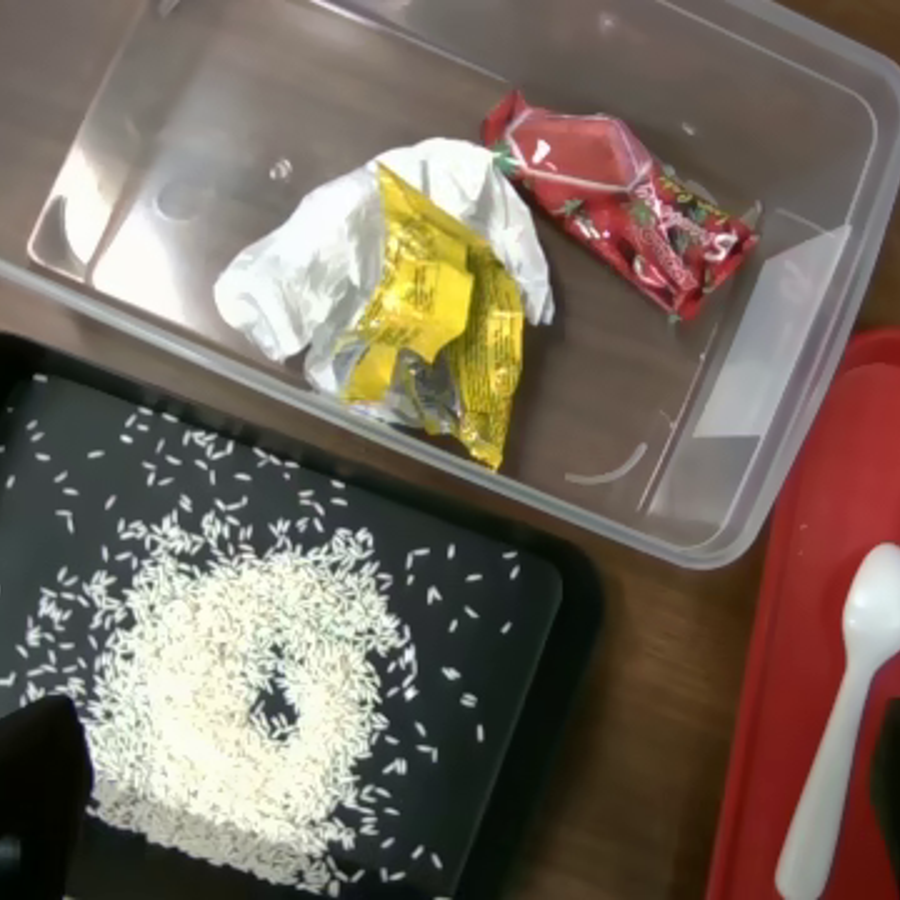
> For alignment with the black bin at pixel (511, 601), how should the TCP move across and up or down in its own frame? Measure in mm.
right 11mm, down 138mm
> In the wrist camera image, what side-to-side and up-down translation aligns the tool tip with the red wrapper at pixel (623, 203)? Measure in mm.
right 57mm, up 16mm
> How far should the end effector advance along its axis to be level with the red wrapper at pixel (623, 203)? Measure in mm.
about 277mm
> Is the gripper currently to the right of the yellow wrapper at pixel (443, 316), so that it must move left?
yes
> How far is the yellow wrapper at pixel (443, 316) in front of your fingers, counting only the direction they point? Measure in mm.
about 224mm
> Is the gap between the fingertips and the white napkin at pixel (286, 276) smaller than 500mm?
yes
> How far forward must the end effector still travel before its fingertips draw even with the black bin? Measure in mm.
about 212mm
